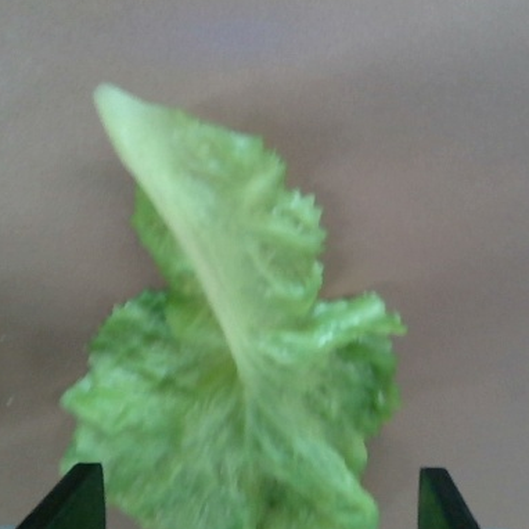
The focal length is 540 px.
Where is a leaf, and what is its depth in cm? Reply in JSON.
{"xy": [236, 418], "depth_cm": 17.5}
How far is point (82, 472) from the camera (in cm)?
14.1
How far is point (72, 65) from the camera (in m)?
0.155
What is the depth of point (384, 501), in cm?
21.9
